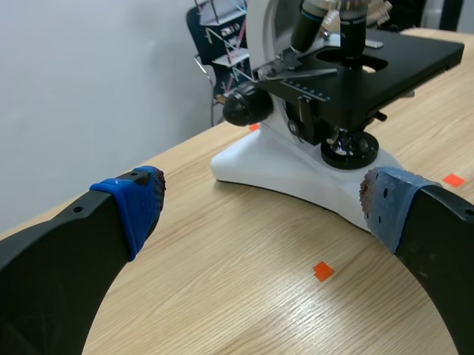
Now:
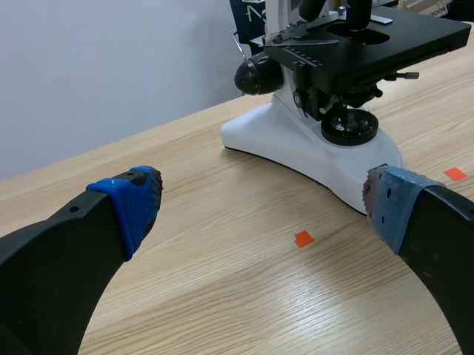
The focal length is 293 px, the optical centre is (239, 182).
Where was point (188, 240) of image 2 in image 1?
[200, 291]
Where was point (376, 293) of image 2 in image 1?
[413, 321]
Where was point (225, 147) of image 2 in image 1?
[217, 180]
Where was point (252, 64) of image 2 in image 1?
[240, 96]
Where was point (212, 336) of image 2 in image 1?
out of view
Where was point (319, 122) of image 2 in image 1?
[317, 147]
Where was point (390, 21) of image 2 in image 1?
[381, 44]
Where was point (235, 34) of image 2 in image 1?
[197, 56]
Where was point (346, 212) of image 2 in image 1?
[359, 235]
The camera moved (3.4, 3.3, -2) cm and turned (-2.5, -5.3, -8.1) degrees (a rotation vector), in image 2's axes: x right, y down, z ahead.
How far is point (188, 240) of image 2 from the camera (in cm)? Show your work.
In image 1: (200, 291)
Lens distortion: small
With the camera's turn undone = (200, 291) rotated by (2.5, 5.3, 8.1) degrees = (214, 271)
Parallax in y = 271 − 240 = 31 px
Pixels from centre = 271 − 182 = 89 px
Depth = (focal length × move down − pixels from centre × move ahead) ÷ parallax = (293 × 3.3 − 89 × (-2)) ÷ 31 = (966.9 − (-178)) ÷ 31 = 1144.9 ÷ 31 = 36.9 cm
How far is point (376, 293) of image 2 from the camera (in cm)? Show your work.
In image 1: (413, 321)
Lens distortion: small
With the camera's turn undone = (413, 321) rotated by (2.5, 5.3, 8.1) degrees = (426, 339)
Parallax in x = 426 − 376 = 50 px
Pixels from centre = 426 − 239 = 187 px
Depth = (focal length × move right − pixels from centre × move ahead) ÷ parallax = (293 × 3.4 − 187 × (-2)) ÷ 50 = (996.2 − (-374)) ÷ 50 = 1370.2 ÷ 50 = 27.4 cm
